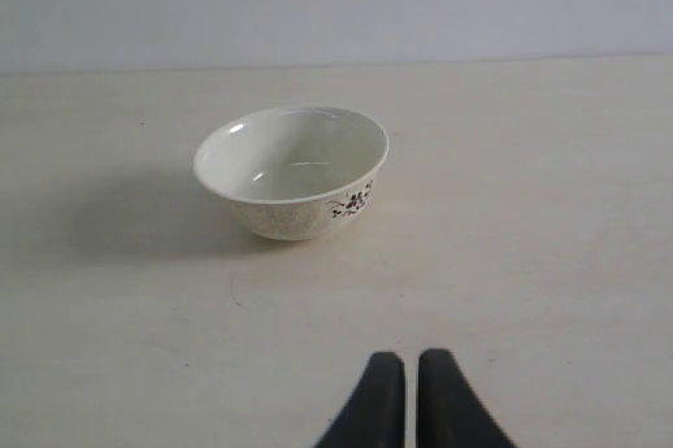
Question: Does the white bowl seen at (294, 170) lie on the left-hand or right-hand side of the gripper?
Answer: Left

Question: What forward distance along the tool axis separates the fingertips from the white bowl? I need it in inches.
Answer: 14.0 inches

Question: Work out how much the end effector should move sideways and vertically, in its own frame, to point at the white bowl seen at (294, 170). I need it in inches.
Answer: Left: 3.3 inches; down: 2.2 inches

